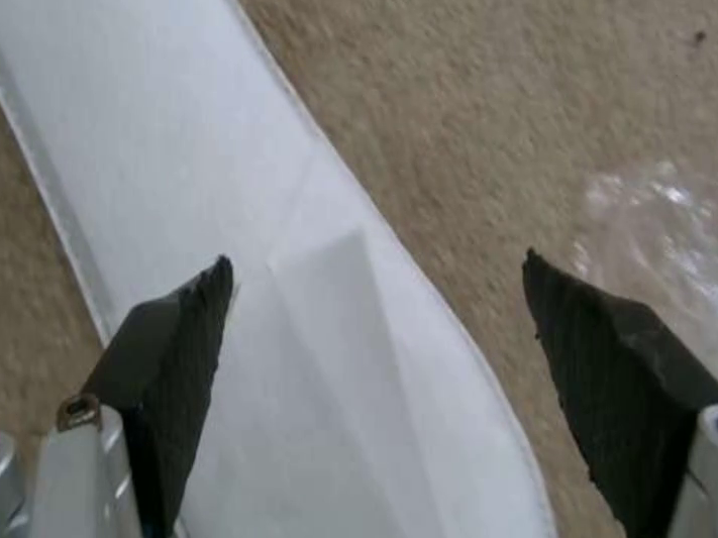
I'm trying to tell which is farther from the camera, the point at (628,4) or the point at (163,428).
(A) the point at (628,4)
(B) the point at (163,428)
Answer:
(A) the point at (628,4)
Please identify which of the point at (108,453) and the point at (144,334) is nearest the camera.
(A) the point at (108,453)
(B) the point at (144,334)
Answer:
(A) the point at (108,453)
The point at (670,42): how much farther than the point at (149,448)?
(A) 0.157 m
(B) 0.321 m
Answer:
(A) 0.157 m
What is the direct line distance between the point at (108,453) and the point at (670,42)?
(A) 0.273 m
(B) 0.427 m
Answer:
(A) 0.273 m
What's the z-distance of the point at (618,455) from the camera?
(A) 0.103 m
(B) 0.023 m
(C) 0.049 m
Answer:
(A) 0.103 m
